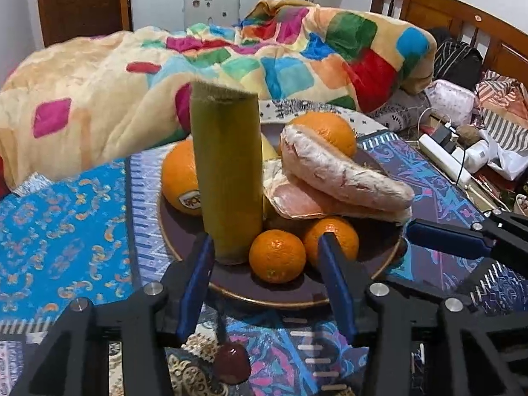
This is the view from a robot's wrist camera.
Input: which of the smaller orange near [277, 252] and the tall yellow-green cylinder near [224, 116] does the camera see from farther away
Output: The smaller orange
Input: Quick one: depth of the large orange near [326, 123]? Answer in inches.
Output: 8 inches
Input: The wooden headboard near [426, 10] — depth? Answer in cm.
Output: 104 centimeters
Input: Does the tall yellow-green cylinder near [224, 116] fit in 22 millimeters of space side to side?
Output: No
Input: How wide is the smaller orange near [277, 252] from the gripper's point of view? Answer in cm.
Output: 3 centimeters
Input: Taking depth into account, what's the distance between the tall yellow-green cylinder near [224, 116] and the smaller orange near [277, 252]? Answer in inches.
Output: 3 inches
